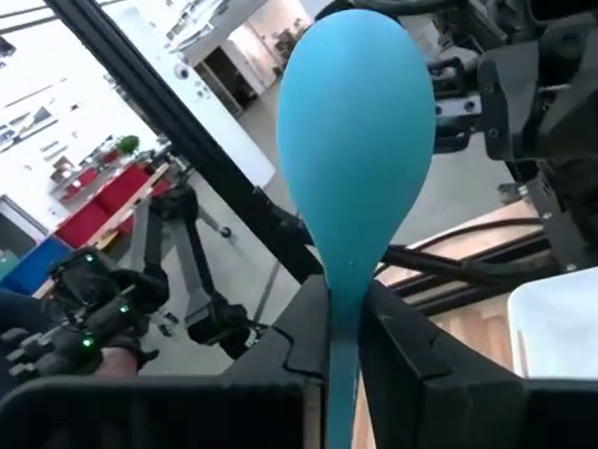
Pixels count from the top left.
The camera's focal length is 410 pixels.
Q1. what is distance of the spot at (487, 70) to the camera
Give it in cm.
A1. 21.3

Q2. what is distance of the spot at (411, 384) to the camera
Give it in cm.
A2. 6.2

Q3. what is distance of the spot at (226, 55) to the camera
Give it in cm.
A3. 491.6

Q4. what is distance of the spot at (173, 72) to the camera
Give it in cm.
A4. 362.5

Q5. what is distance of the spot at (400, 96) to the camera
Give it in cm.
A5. 8.8

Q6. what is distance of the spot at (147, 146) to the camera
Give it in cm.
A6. 449.1

